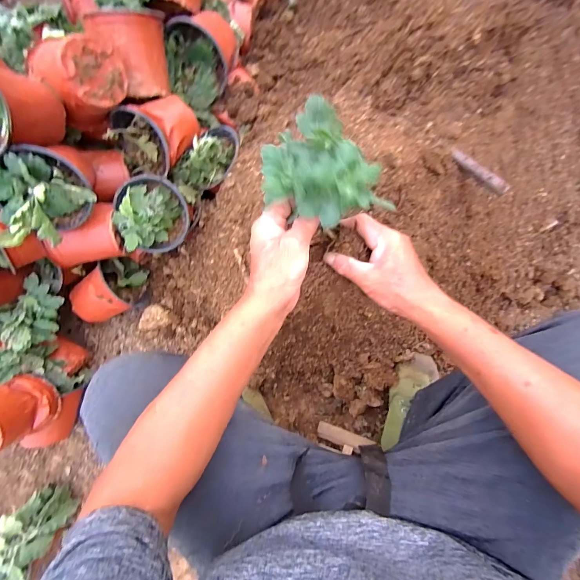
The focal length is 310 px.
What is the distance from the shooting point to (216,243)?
615mm

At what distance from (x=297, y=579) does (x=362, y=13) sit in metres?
0.785

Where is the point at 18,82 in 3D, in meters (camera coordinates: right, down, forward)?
(-0.362, -0.277, 0.414)

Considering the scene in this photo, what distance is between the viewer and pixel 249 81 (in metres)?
0.637

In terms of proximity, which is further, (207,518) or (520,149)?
(520,149)

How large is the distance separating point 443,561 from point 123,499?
0.883 feet

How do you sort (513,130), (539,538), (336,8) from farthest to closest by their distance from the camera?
(336,8) → (513,130) → (539,538)

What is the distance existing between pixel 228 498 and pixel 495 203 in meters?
0.633

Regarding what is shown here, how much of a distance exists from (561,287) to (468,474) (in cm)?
50.3

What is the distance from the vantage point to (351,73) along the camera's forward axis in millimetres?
536

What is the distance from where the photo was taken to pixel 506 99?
48.1 centimetres

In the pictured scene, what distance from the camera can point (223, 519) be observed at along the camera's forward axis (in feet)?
1.158

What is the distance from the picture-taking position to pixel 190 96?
0.614 metres

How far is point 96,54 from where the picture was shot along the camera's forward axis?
1.484ft

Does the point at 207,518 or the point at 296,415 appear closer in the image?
the point at 207,518

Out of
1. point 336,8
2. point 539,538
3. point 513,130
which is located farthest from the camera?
point 336,8

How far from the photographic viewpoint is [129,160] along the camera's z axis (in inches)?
23.20

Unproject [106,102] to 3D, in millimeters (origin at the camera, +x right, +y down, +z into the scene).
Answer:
(-284, -291, 480)

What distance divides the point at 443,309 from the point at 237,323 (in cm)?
20.1

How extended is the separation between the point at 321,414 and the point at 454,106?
60.5 cm

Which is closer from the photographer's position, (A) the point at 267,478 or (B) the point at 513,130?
(A) the point at 267,478

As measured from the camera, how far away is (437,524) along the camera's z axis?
31.9 cm

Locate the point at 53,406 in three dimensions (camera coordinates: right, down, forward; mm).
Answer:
(-443, 219, 581)
